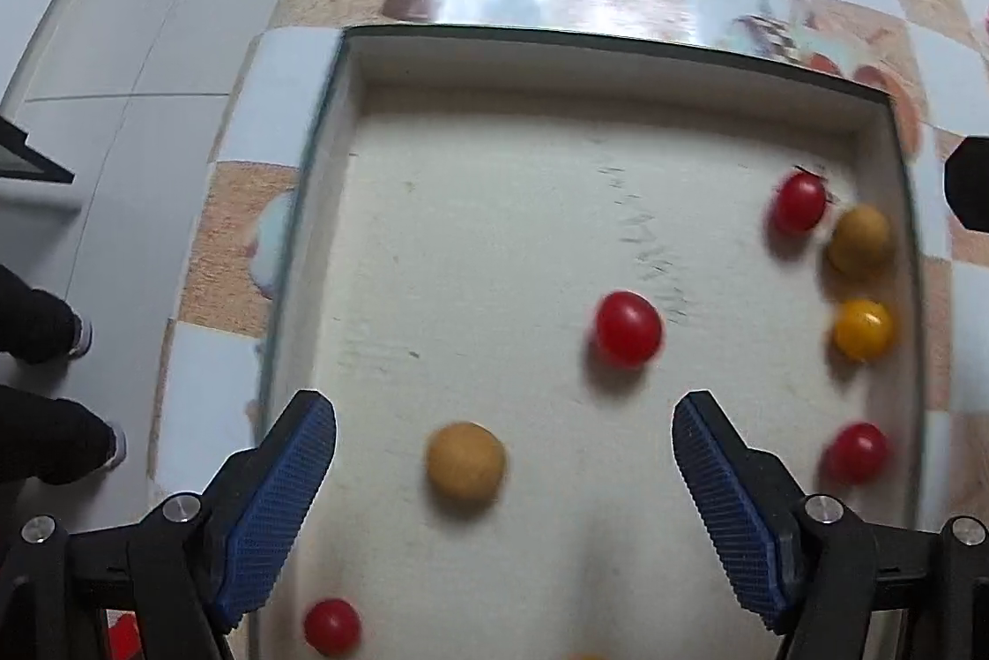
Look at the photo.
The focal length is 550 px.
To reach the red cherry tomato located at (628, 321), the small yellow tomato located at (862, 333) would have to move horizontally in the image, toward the left.
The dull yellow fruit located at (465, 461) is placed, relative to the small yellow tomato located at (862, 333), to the left in this shot.
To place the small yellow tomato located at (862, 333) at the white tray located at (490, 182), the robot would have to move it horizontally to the left in the image.
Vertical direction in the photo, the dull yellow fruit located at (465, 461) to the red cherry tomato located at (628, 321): up.
